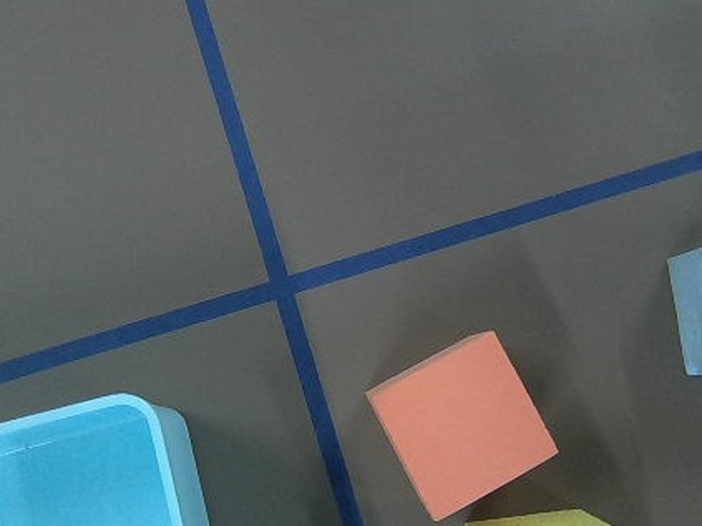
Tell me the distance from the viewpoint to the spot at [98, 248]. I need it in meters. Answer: 0.397
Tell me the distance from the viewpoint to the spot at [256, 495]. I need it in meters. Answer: 0.385
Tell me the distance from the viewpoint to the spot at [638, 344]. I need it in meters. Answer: 0.401
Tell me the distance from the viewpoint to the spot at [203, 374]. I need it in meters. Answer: 0.392
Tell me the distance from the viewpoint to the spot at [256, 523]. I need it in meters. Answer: 0.384
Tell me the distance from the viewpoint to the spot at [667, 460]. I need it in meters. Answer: 0.394
